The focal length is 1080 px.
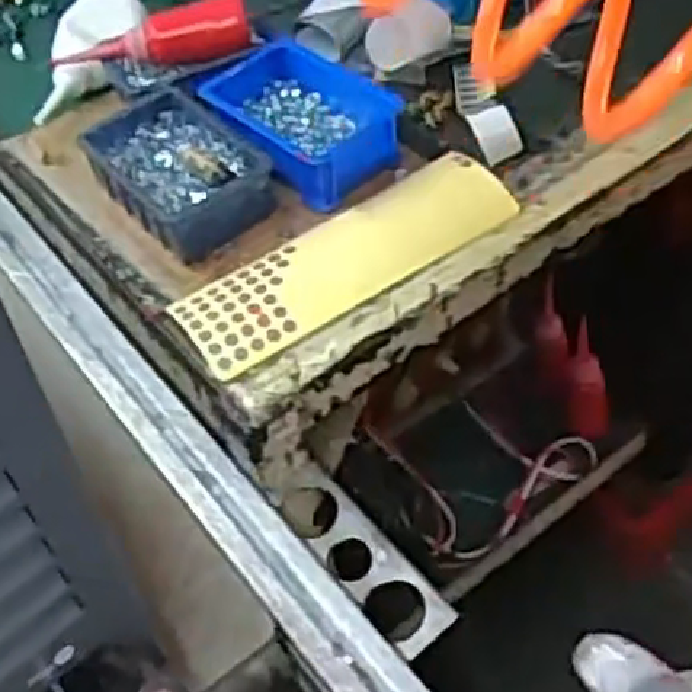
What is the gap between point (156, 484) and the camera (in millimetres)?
691

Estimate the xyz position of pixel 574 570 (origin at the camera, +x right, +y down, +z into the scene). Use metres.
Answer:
(0.290, 0.283, 1.395)

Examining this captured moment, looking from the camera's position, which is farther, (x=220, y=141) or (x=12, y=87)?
(x=12, y=87)

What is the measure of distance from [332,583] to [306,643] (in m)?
0.037

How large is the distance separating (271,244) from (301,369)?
0.124m

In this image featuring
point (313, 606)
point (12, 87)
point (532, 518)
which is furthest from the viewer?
point (532, 518)

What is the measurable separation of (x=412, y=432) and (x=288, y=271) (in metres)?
0.473

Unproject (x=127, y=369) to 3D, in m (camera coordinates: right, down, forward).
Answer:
(-0.153, 0.016, 0.757)

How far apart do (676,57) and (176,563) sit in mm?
439

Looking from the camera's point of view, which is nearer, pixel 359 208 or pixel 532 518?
pixel 359 208

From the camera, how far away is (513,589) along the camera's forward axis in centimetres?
137.2

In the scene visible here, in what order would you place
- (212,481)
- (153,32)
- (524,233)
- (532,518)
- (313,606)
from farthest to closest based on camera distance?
1. (532,518)
2. (153,32)
3. (524,233)
4. (212,481)
5. (313,606)

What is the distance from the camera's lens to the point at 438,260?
0.777m

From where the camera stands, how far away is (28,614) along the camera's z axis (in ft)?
1.559

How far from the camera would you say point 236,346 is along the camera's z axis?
725 mm

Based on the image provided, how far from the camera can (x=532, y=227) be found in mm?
788

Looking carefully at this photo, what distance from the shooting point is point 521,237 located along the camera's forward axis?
0.783 metres

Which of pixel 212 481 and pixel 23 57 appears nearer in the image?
pixel 212 481

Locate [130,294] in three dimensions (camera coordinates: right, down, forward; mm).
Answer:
(-156, -38, 777)

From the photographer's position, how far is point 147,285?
778mm

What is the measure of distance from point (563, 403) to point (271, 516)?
0.606 metres

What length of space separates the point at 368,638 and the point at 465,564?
493 millimetres

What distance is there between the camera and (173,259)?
0.799 metres
